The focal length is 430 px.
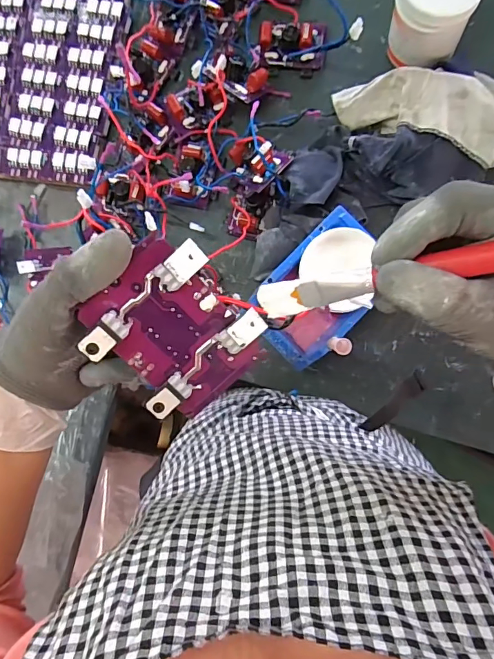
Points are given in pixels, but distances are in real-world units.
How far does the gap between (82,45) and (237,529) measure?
73.8 centimetres

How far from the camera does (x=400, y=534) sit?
8.46 inches

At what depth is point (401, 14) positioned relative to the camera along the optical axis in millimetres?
537

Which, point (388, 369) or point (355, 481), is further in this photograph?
point (388, 369)

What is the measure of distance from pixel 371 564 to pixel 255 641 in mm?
66

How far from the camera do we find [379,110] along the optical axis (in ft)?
1.859

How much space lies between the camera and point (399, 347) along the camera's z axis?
0.583m

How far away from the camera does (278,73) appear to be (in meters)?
0.638

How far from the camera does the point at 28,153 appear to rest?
676mm

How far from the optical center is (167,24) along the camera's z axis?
65.0 cm

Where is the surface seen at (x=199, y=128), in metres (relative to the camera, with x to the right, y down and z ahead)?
(-0.069, -0.289, 0.637)

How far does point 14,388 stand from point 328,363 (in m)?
0.423

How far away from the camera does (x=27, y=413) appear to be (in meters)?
0.272

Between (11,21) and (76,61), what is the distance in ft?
0.429

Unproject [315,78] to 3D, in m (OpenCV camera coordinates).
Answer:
(0.099, -0.359, 0.634)

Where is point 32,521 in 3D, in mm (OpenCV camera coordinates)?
(-317, 285, 632)

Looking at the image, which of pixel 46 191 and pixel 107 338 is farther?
pixel 46 191

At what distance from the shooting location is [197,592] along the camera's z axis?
201 mm

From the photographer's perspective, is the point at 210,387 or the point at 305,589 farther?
the point at 210,387

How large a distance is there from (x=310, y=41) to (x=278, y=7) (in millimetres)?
63

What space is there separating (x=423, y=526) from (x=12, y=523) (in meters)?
0.274

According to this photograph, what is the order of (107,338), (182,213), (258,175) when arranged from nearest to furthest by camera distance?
(107,338), (258,175), (182,213)

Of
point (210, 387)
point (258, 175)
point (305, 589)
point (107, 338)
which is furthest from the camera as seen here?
point (258, 175)
